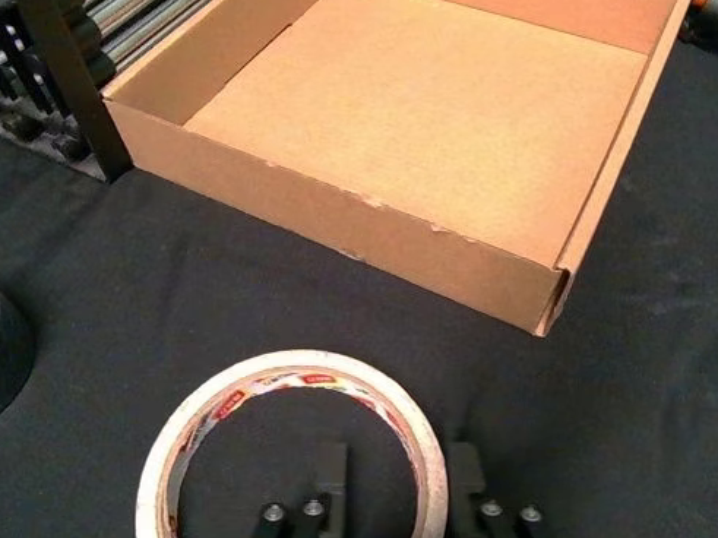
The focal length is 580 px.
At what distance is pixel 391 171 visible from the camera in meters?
0.26

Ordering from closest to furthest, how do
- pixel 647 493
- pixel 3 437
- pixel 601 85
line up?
1. pixel 647 493
2. pixel 3 437
3. pixel 601 85

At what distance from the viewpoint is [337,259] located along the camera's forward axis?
0.23 metres

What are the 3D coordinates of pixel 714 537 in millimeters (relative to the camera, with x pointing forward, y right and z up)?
(162, 105, -79)

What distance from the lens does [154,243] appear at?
0.24 meters

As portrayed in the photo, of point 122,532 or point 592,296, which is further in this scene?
point 592,296

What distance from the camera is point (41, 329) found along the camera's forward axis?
219 millimetres

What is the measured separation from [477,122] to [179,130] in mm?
137

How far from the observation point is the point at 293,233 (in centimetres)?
24.2

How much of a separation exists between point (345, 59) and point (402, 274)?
0.15m

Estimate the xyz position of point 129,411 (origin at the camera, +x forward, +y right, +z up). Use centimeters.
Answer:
(19.7, -7.8, -4.9)

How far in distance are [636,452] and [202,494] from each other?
0.14 metres

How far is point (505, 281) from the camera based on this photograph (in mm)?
194

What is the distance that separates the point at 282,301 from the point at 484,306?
7.6 cm

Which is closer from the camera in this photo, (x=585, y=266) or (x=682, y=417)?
(x=682, y=417)

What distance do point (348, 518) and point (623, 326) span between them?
0.392 ft

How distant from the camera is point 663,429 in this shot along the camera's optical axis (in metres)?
0.18

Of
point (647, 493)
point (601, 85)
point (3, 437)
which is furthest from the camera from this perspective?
point (601, 85)

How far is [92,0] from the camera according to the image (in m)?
0.23

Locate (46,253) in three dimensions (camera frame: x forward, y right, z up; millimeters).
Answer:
(242, -129, 6)

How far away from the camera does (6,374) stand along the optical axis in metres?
0.20

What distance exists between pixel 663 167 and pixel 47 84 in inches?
10.20

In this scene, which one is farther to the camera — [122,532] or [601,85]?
[601,85]
